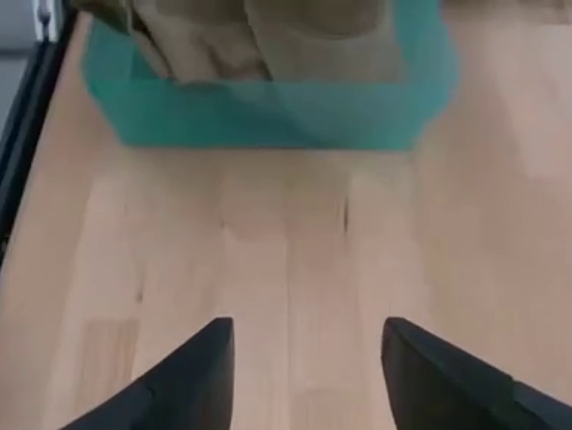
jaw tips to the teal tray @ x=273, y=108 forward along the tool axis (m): 0.267
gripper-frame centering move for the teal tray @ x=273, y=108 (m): right 0.001, up 0.038
